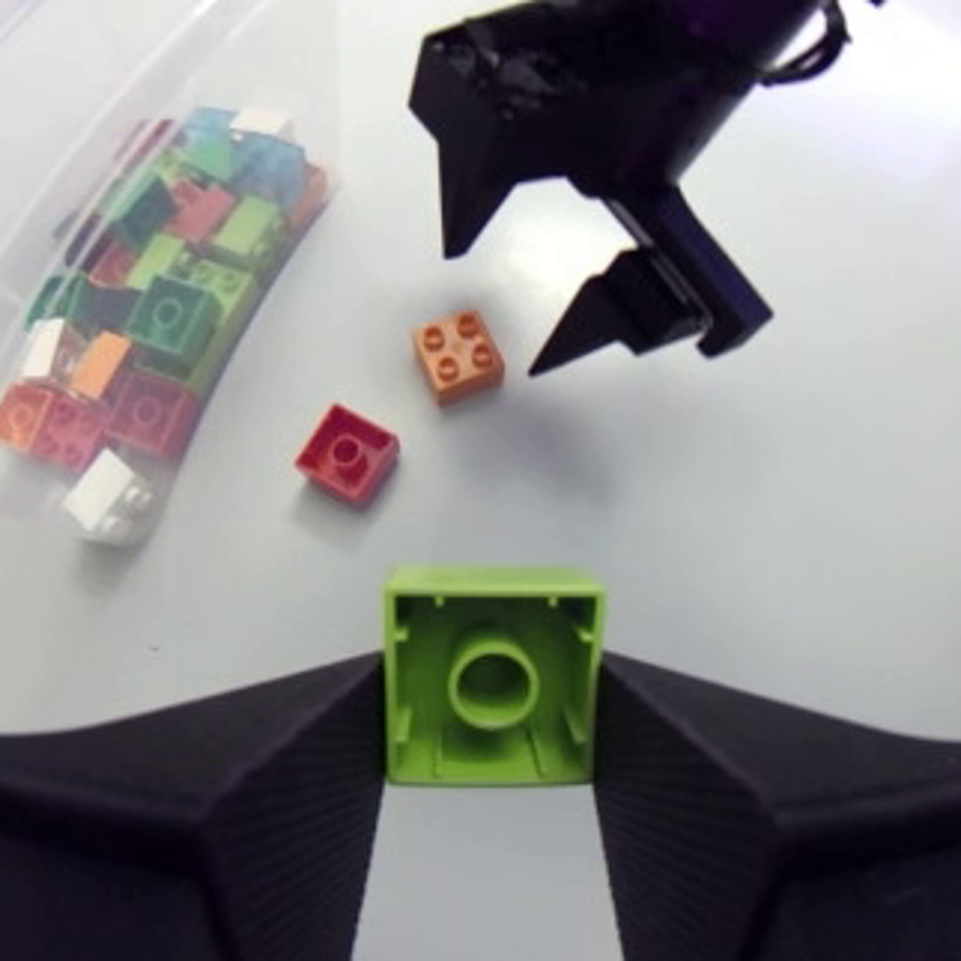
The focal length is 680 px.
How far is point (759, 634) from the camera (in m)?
0.278
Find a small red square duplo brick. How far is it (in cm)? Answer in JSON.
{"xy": [347, 458], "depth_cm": 28.3}
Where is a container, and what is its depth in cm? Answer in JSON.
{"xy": [43, 219], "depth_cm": 12.8}
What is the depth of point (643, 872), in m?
0.072
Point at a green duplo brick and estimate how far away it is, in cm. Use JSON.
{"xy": [493, 628], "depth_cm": 9.5}
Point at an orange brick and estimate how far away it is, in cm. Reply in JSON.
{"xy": [452, 344], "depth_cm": 29.2}
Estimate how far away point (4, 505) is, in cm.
17.3
